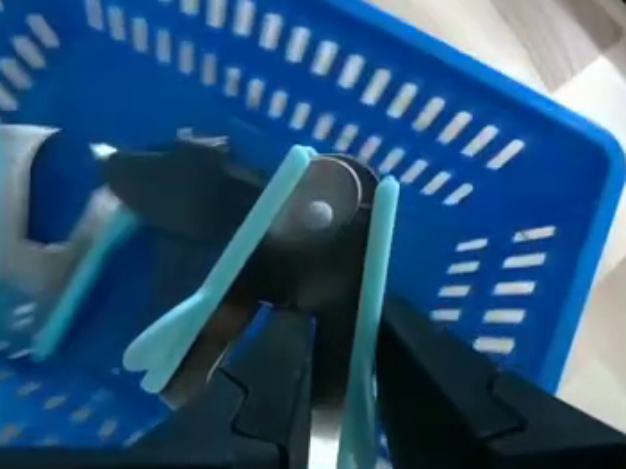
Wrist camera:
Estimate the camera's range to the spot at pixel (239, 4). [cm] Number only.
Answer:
13.3
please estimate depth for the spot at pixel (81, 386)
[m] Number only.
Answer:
0.142
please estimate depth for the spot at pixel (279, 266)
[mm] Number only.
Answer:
102
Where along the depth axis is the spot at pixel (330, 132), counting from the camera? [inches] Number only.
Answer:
6.3
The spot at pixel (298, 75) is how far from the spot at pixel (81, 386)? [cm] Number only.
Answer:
9.4
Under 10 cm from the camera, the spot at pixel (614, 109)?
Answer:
No
